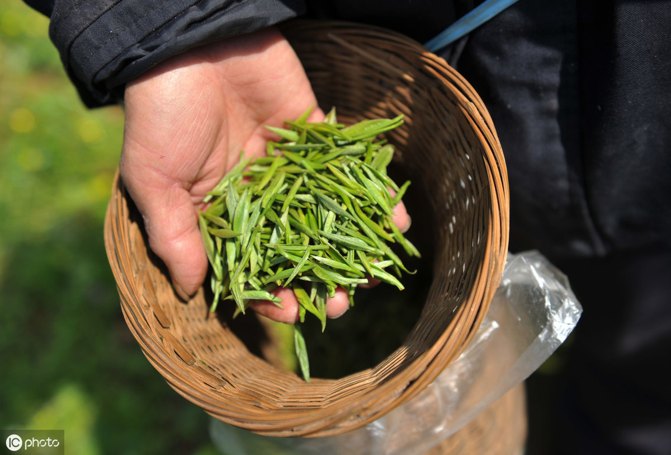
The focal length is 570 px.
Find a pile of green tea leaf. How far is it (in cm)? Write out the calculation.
Pixel: (306, 219)
Edge pixels: (211, 308), (400, 123)
Size in pixels = √((400 - 211)² + (308 - 123)²) = 264 px
Real size ≈ 13.7 cm
Distance from the camera = focal length · real size / size in pixels = 570 · 13.7 / 264 = 29.6 cm
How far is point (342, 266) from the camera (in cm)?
28.1
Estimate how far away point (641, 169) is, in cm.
27.5
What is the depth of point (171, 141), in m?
0.285
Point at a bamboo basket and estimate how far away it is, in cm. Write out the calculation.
Pixel: (457, 242)
Edge pixels: (205, 410), (477, 94)
Size in pixels = √((477 - 205)² + (410 - 94)²) = 417 px
Real size ≈ 20.4 cm
Distance from the camera = focal length · real size / size in pixels = 570 · 20.4 / 417 = 27.9 cm
